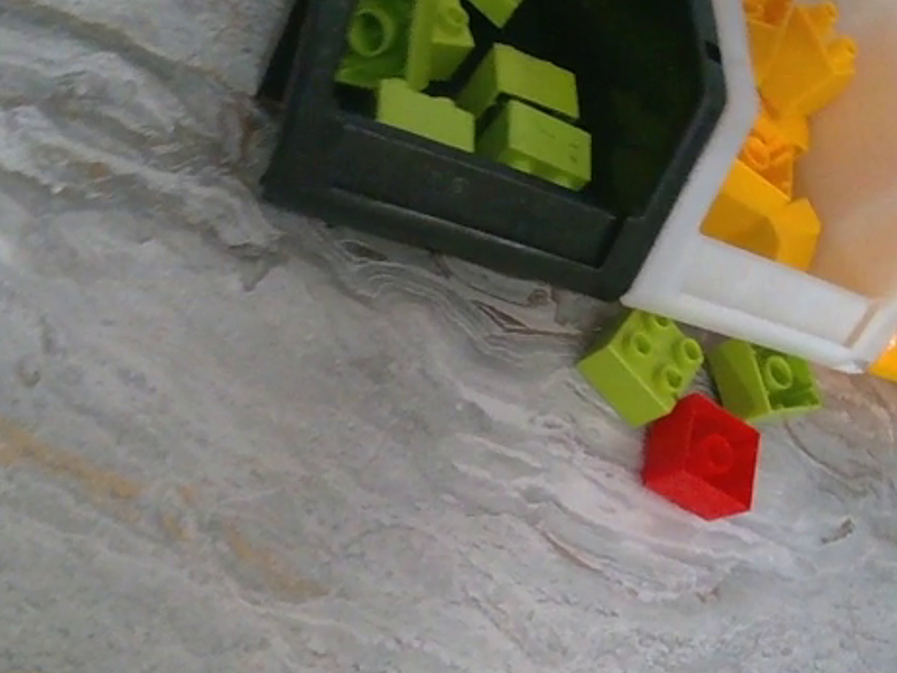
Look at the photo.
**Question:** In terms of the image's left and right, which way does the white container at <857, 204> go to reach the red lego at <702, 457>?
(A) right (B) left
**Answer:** B

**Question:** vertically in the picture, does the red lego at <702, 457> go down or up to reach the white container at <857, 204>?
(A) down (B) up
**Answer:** B

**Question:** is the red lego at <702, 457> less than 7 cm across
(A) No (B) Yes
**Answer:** B

